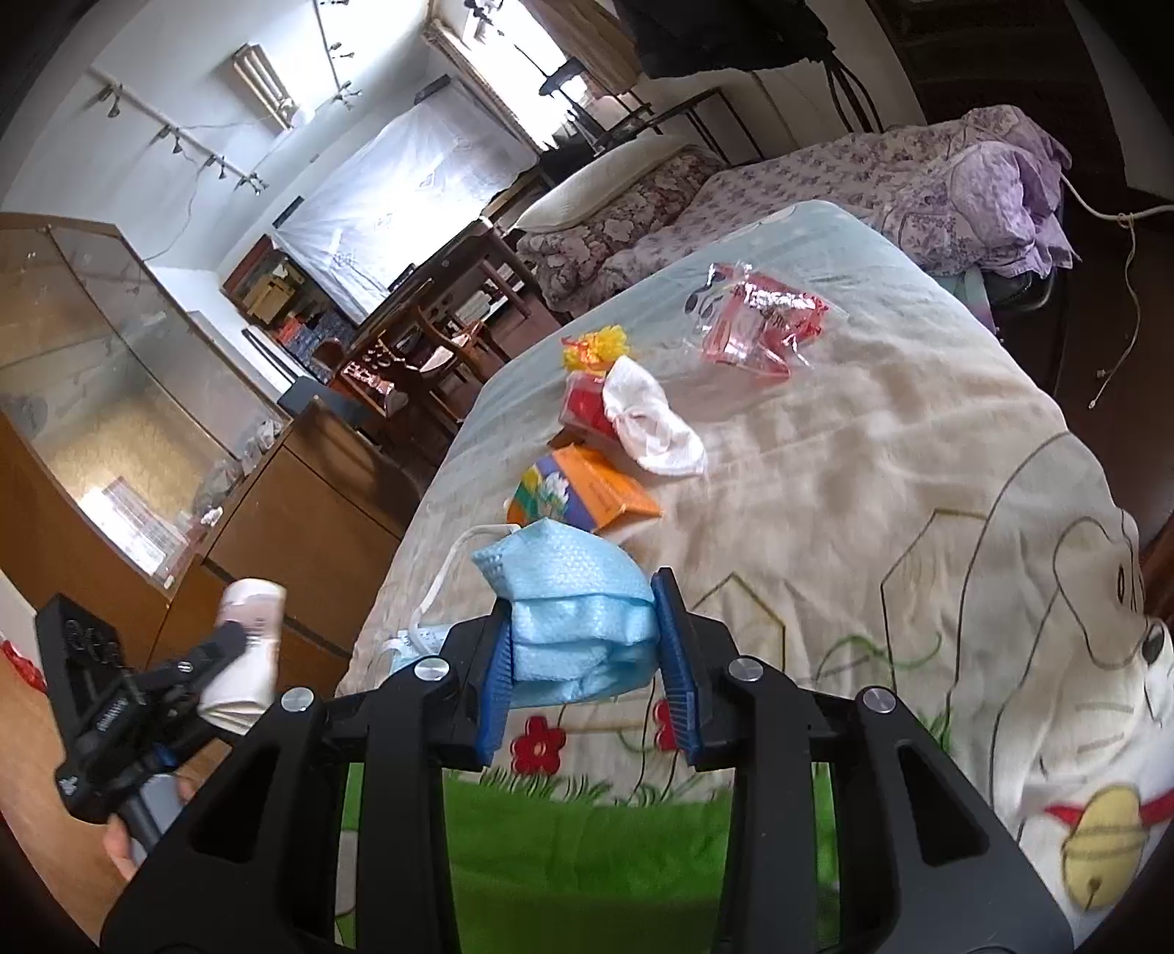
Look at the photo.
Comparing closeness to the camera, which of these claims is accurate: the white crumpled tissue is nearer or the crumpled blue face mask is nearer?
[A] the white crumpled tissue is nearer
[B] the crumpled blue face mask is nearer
[B] the crumpled blue face mask is nearer
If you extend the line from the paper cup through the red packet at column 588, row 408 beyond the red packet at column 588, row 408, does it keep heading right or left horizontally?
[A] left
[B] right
[B] right
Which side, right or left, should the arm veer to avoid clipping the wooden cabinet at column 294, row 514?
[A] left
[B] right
[B] right
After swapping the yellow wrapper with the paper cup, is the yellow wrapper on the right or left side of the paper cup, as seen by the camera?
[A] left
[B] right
[A] left
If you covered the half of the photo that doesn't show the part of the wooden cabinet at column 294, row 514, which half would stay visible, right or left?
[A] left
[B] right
[A] left
